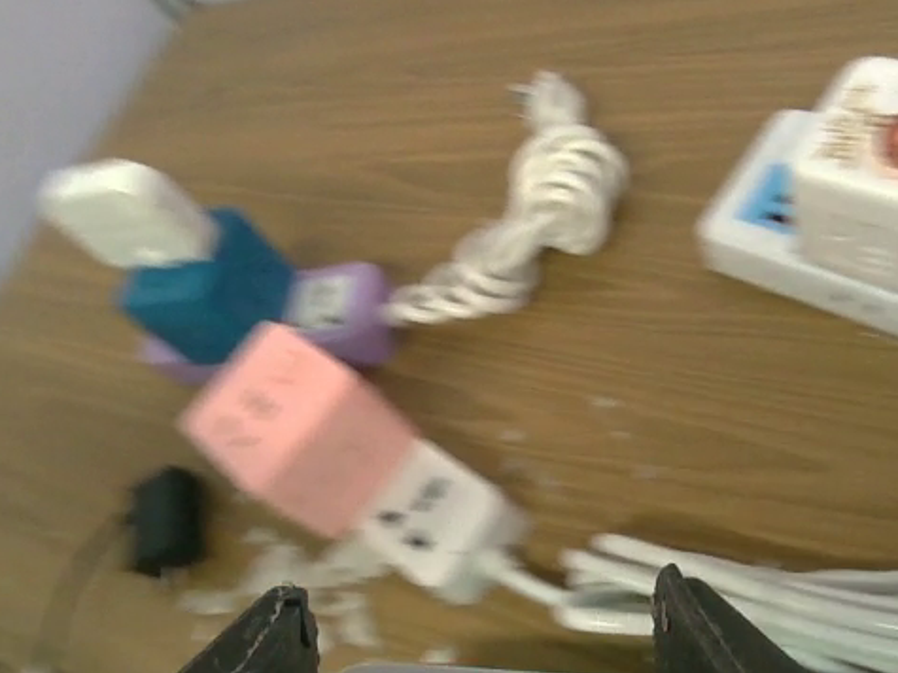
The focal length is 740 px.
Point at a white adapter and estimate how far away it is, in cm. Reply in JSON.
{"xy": [120, 208], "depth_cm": 32.5}
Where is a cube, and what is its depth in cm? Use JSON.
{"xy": [286, 418], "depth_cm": 28.5}
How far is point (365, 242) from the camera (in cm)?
45.6
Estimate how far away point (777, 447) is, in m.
0.296
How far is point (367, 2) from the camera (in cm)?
60.2
